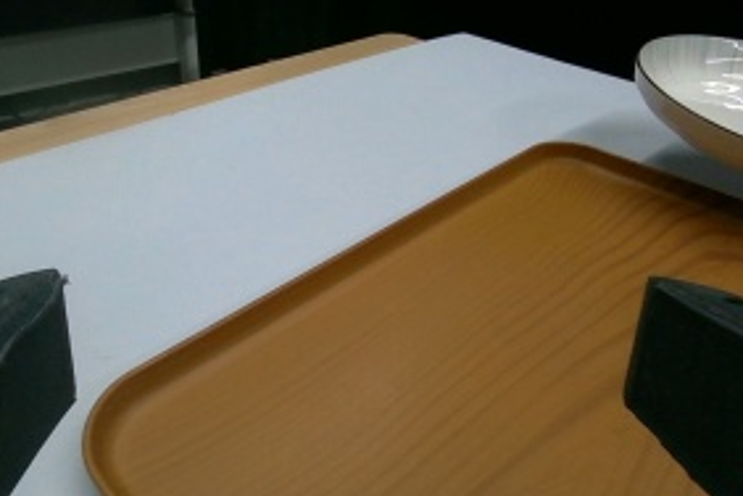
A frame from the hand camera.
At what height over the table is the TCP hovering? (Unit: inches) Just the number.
4.4
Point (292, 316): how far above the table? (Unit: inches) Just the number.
0.0
